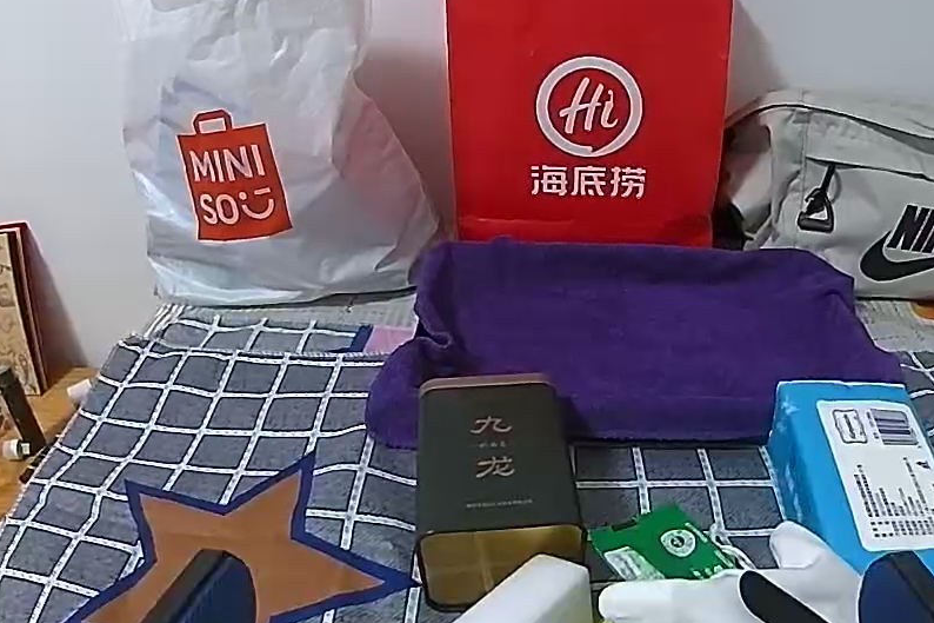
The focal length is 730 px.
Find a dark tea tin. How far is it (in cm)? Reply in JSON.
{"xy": [501, 476], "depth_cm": 34.9}
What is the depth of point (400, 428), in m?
0.445
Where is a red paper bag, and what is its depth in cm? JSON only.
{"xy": [589, 99], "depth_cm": 55.7}
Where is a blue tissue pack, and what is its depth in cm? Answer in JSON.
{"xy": [889, 476], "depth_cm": 36.0}
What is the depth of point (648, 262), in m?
0.616
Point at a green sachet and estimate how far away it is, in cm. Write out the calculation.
Pixel: (660, 547)
Edge pixels: (589, 542), (719, 542)
Size in pixels = 719 − 589 = 130 px
Actual size ≈ 6.2 cm
Distance from the camera = focal length × actual size ÷ size in pixels = 730 × 6.2 ÷ 130 = 34.8 cm
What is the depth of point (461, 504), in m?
0.335
